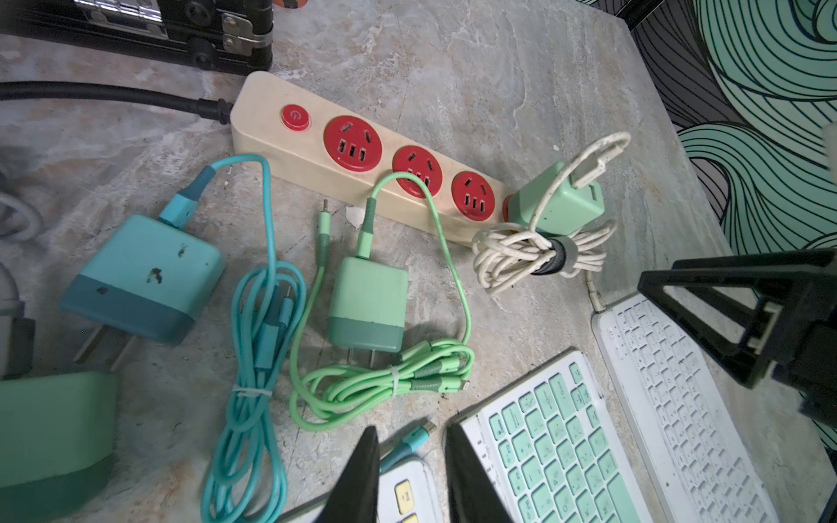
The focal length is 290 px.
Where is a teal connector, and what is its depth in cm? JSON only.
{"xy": [178, 211], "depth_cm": 14.4}
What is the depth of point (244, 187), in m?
0.179
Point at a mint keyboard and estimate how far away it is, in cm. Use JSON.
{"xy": [562, 476], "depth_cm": 20.8}
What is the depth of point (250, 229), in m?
0.174
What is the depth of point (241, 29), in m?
0.165
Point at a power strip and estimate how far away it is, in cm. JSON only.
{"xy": [329, 151], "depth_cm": 17.6}
